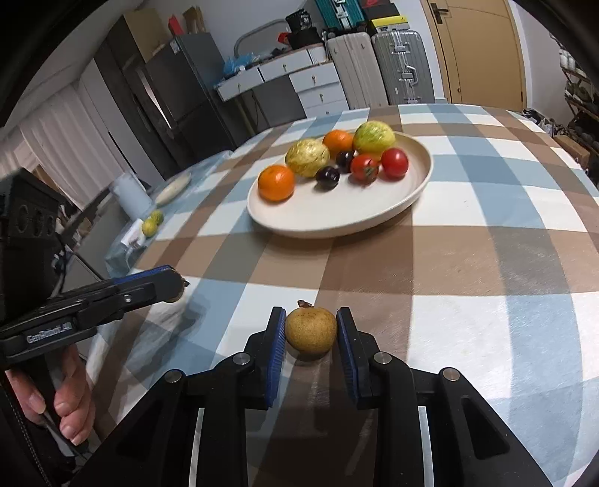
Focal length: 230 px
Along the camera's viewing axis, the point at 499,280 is 0.115 m out.
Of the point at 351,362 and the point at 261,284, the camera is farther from the point at 261,284.
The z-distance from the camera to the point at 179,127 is 1.753 m.
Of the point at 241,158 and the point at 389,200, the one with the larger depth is the point at 241,158.
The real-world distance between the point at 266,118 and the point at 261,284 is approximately 2.374 m.
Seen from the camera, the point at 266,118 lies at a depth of 2.006 m.
